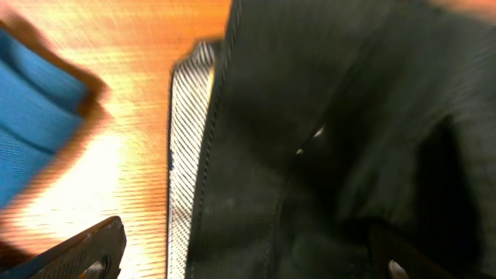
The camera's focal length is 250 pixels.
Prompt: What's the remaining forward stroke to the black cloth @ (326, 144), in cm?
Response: That'd be 5.4 centimetres.

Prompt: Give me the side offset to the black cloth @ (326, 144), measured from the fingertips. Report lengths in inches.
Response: Something like 1.7 inches to the right.

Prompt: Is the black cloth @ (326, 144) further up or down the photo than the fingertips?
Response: The black cloth @ (326, 144) is further up in the photo.

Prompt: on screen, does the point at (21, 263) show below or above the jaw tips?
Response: The point at (21, 263) appears below the jaw tips in the image.

